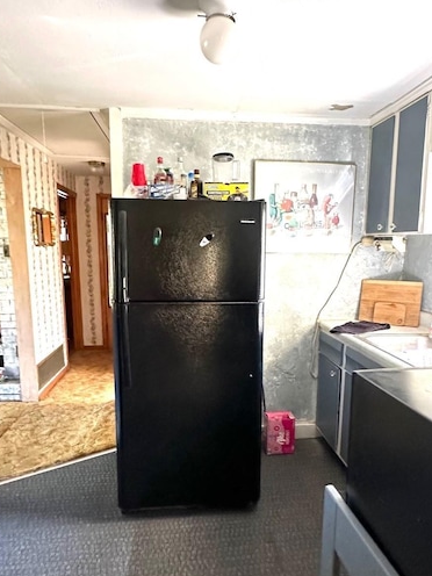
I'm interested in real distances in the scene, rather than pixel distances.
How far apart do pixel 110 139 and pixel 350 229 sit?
1.75 m

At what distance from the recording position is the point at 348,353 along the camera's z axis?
8.21 feet

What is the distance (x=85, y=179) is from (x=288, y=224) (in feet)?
11.7

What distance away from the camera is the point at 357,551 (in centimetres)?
85

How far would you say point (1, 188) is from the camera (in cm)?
366

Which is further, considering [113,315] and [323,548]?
[113,315]

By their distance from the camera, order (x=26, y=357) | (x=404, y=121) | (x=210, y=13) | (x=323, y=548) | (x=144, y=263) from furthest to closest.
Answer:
(x=26, y=357) > (x=404, y=121) > (x=144, y=263) > (x=210, y=13) > (x=323, y=548)

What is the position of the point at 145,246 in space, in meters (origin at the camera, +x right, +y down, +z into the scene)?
(-0.34, -0.20, 2.05)

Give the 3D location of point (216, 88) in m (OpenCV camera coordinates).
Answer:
(0.01, -1.14, 2.42)

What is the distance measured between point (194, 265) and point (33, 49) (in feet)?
4.15

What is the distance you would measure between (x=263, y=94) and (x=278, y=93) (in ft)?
0.29

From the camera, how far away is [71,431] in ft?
10.5

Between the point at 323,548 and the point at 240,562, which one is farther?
the point at 240,562

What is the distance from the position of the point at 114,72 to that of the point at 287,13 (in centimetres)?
100

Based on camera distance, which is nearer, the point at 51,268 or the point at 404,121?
the point at 404,121

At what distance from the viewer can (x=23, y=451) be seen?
290cm

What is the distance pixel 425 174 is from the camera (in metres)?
2.26

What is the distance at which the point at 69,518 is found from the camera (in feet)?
7.25

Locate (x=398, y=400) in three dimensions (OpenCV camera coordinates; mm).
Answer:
(344, 213, 756)

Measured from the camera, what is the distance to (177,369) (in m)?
2.14

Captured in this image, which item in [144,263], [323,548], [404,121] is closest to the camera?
[323,548]

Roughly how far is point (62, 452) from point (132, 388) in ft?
3.93

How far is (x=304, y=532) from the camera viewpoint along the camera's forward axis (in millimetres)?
2069
